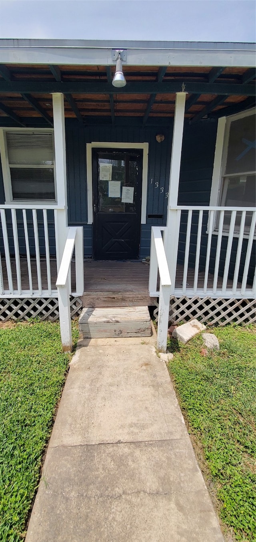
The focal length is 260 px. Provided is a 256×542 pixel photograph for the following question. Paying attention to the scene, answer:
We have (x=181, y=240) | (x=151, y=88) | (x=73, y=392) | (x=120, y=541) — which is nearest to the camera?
(x=120, y=541)

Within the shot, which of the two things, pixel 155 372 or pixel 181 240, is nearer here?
pixel 155 372

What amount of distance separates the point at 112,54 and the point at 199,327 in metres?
2.80

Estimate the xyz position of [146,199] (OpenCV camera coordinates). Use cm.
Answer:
(34, -131, 475)

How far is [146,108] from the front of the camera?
3.57 metres

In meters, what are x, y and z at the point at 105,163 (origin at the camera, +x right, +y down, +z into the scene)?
(-0.41, -1.89, 4.61)

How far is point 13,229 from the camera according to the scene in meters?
3.09

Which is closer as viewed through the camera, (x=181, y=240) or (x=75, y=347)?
(x=75, y=347)

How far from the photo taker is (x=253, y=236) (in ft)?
10.2

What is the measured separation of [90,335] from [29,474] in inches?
59.5

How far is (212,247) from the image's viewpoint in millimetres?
4078

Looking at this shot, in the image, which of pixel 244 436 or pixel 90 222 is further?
pixel 90 222

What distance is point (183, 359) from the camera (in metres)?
2.55

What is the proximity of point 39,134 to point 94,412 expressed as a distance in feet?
14.8

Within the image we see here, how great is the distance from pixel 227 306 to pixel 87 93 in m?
2.96

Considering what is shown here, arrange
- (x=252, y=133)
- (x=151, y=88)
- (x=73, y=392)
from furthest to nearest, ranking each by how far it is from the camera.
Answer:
(x=252, y=133) → (x=151, y=88) → (x=73, y=392)

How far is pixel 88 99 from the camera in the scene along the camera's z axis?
326cm

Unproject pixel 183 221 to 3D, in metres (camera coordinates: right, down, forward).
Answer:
(0.97, -0.86, 4.61)

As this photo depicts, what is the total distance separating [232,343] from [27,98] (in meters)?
3.60

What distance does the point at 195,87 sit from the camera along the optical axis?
2.67 m

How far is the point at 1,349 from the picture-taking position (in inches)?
103

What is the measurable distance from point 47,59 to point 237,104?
2.42m

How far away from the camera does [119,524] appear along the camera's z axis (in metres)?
1.28
